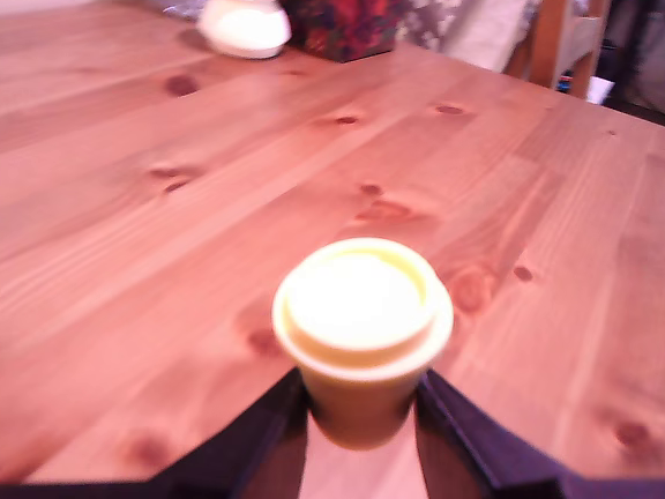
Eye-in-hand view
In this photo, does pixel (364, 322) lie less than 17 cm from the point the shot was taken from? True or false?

true

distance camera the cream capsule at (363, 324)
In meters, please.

about 0.096 m

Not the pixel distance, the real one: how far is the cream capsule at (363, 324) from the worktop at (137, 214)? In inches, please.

about 8.4 in

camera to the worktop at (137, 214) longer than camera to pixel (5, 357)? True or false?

true

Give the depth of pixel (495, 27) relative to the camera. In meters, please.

about 0.721 m

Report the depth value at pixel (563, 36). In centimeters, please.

about 57.4 cm

